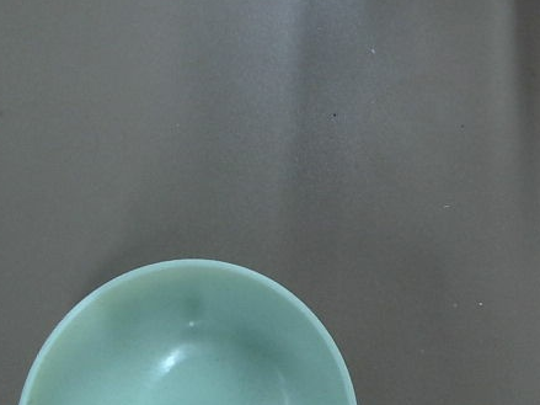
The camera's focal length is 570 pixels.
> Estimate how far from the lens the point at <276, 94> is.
about 31.5cm
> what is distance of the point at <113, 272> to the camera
about 29.3cm
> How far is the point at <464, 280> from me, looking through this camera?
about 28.8cm
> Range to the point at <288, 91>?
about 31.6cm
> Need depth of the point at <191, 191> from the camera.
about 30.3cm
